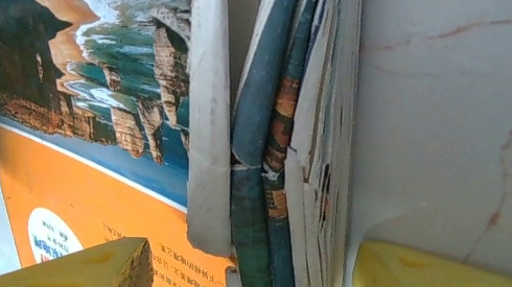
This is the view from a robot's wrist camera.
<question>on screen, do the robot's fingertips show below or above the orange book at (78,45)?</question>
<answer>below</answer>
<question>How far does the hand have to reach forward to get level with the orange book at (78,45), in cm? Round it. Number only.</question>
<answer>4</answer>
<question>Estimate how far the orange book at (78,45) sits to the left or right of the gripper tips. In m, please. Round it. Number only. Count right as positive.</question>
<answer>-0.05</answer>
